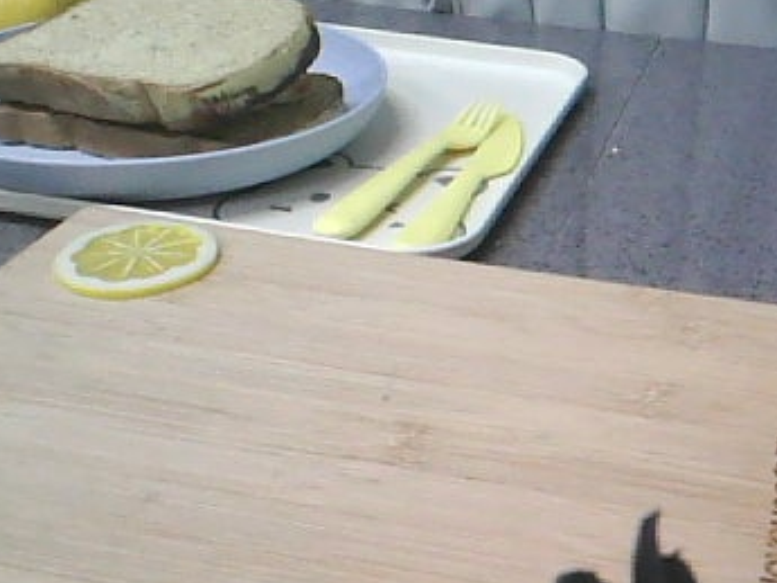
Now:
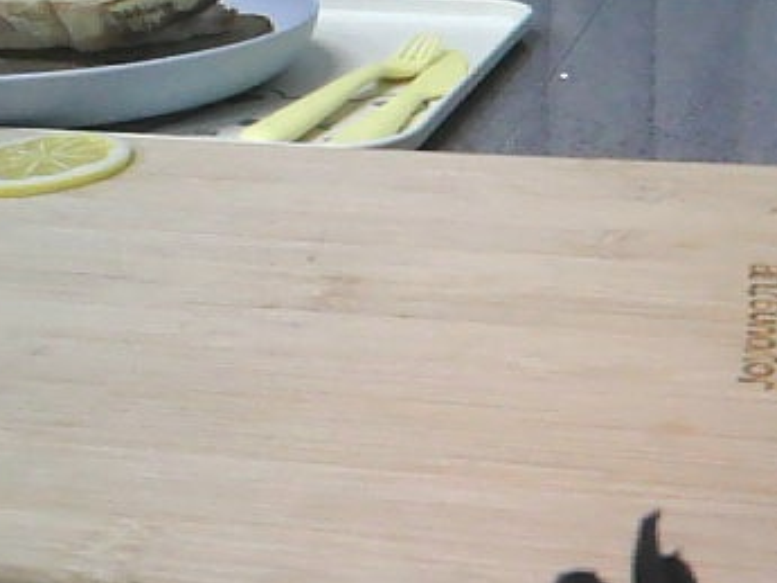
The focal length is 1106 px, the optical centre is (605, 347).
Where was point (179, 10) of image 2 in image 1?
[261, 92]
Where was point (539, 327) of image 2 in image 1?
[588, 501]
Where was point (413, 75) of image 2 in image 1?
[474, 145]
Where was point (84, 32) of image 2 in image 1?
[174, 114]
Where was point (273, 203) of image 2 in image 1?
[349, 324]
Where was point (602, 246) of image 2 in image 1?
[646, 402]
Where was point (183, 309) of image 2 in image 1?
[275, 454]
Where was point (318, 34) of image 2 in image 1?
[381, 80]
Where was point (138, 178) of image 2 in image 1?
[225, 282]
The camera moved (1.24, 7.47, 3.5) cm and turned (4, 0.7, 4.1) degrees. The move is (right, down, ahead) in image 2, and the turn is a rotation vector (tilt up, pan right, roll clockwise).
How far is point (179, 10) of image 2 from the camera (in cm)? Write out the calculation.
In image 1: (261, 92)
Lens distortion: small
With the camera's turn undone = (261, 92) rotated by (-4, -0.7, -4.1) degrees = (236, 197)
Shift in y = 197 - 10 = 187 px
Pixels from centre = 197 - 347 = -150 px
Depth = (focal length · move down - pixels from centre · move ahead) / shift = (1106 · 7.47 - (-150) · 3.5) / 187 = (8261.82 - (-525)) / 187 = 8786.82 / 187 = 47.0 cm
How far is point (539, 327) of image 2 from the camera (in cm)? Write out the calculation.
In image 1: (588, 501)
Lens distortion: small
With the camera's turn undone = (588, 501) rotated by (-4, -0.7, -4.1) degrees = (588, 582)
Shift in y = 582 - 327 = 255 px
Pixels from centre = 582 - 347 = 235 px
Depth = (focal length · move down - pixels from centre · move ahead) / shift = (1106 · 7.47 - 235 · 3.5) / 255 = (8261.82 - 822.5) / 255 = 7439.32 / 255 = 29.2 cm
